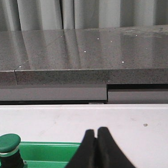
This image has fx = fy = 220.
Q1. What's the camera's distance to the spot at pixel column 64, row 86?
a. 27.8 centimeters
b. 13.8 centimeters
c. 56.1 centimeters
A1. c

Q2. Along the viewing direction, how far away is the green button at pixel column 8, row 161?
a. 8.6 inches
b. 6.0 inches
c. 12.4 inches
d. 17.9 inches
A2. c

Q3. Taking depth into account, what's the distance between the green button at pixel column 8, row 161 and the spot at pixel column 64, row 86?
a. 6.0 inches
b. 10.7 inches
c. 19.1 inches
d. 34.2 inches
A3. b

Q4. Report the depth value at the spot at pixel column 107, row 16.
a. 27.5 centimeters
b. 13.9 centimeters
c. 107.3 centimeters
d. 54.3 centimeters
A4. c

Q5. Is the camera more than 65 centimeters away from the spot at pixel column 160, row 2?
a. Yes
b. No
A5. a

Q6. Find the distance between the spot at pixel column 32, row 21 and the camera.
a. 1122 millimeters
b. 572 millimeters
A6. a

